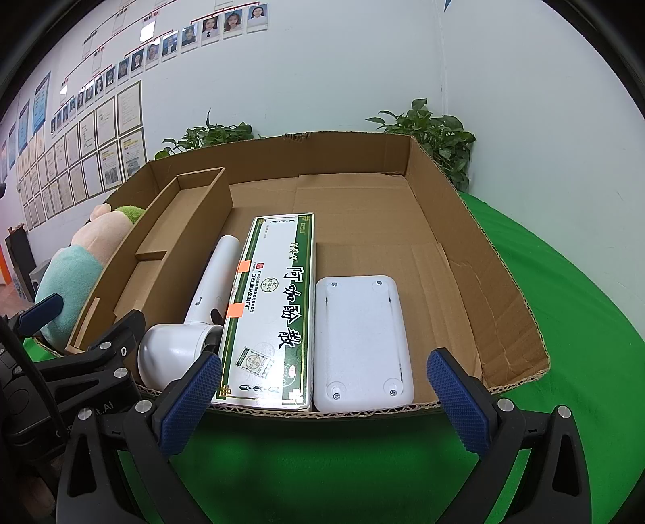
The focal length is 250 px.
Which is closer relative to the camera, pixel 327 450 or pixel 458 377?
pixel 458 377

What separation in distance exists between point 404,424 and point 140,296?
0.855 ft

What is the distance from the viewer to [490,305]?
0.543ft

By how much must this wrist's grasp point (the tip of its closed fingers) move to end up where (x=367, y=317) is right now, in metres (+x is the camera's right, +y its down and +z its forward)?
(0.030, -0.008, 0.043)

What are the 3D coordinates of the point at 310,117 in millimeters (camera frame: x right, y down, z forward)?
(-65, -802, 1051)

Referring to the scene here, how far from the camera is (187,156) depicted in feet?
1.136

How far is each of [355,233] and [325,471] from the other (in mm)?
235

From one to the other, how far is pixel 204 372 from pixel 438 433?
157 mm

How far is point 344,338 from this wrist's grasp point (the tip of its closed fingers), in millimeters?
35

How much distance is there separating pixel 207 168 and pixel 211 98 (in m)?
1.101

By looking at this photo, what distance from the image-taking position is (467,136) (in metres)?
0.743

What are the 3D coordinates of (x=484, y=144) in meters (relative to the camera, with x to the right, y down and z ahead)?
(0.609, -0.501, 0.683)

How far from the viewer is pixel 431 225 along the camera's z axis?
0.914 feet

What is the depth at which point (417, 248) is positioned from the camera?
0.849 ft

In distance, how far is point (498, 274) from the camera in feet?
0.518

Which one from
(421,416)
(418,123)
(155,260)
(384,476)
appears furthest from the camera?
(418,123)

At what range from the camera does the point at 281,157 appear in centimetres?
34.9

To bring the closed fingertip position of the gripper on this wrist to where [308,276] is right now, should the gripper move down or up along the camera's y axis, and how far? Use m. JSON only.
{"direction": "up", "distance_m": 0.037}

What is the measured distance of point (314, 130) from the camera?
1.088 metres

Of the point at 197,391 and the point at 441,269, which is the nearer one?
the point at 197,391

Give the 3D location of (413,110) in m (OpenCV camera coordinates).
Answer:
(0.411, -0.766, 0.883)

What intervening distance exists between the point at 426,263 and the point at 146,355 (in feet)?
0.869

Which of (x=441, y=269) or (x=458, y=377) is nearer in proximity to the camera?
(x=458, y=377)

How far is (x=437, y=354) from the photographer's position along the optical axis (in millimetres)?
96

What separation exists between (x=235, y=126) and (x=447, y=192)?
4.146 feet

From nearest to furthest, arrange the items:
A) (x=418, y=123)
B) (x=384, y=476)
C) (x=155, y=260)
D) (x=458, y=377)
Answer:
(x=458, y=377) < (x=384, y=476) < (x=155, y=260) < (x=418, y=123)

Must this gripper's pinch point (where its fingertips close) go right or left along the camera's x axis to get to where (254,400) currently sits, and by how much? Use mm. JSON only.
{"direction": "left", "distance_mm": 41}
